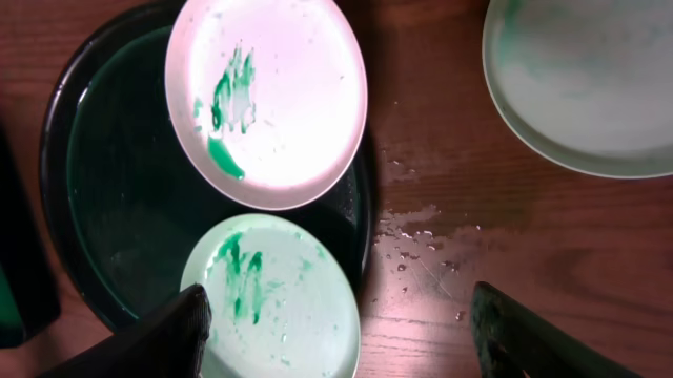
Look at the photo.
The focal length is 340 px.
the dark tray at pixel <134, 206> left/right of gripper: left
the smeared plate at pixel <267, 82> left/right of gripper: left
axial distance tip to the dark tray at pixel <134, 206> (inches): 10
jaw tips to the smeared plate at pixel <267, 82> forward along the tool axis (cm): 21
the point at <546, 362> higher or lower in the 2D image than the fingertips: lower
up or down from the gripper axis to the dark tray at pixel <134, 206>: down
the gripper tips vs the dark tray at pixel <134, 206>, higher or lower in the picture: lower
